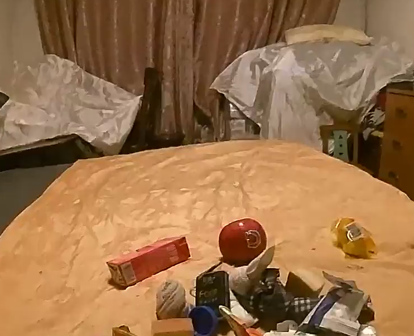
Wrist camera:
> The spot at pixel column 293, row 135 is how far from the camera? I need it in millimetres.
2071 mm
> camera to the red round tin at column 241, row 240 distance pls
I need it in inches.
19.3 in
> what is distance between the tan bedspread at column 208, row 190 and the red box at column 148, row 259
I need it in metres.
0.415 m
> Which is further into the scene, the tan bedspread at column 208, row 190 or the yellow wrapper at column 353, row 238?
the tan bedspread
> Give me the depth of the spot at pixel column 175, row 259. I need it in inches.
20.3 in
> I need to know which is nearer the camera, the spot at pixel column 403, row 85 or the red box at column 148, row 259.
the red box at column 148, row 259
